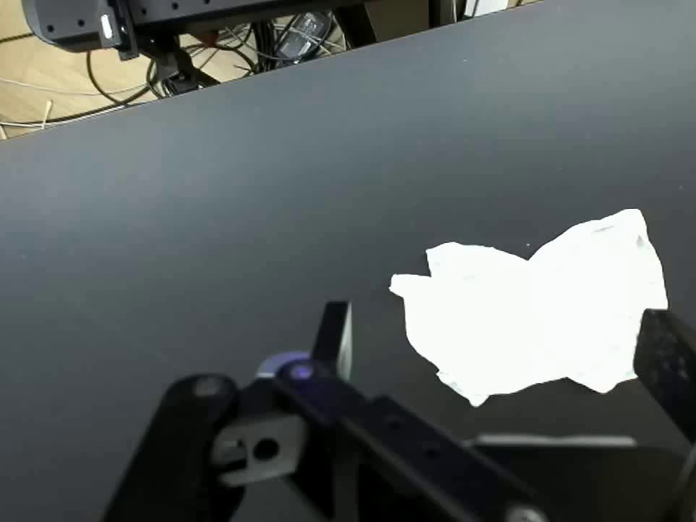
Query: Locate a white towel and estimate the distance from the camera (meters). Don't guess: give 'N/A' if it isn't shown.
Result: <539, 312>, 0.485 metres
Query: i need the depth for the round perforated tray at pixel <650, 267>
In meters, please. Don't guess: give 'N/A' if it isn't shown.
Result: N/A
